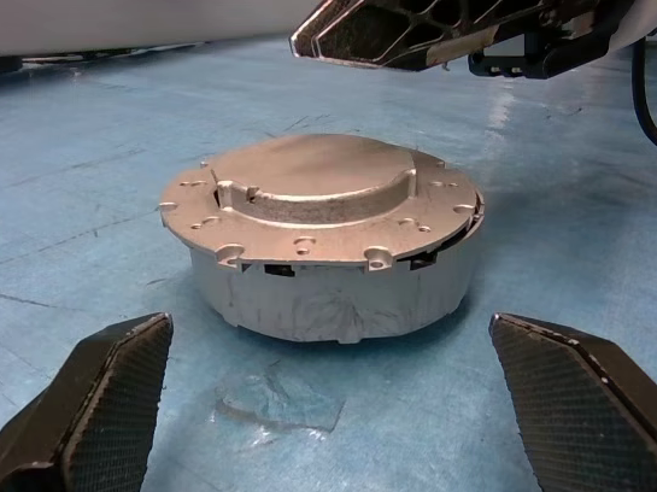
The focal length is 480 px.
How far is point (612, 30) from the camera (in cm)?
14.7
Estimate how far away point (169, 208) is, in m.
0.14
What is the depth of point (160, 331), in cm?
10.1
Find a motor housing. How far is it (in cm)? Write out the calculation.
Location: (328, 291)
Edges: (169, 230), (467, 245)
Apparent size = sqrt((467 - 169)^2 + (245 - 230)^2) = 298 px
Real size ≈ 8.1 cm
Depth = focal length * real size / apparent size = 480 * 8.1 / 298 = 13.0 cm
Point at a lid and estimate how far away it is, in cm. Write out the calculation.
Location: (323, 186)
Edges: (162, 198), (479, 203)
Apparent size = sqrt((479 - 162)^2 + (203 - 198)^2) = 317 px
Real size ≈ 9.5 cm
Depth = focal length * real size / apparent size = 480 * 9.5 / 317 = 14.4 cm
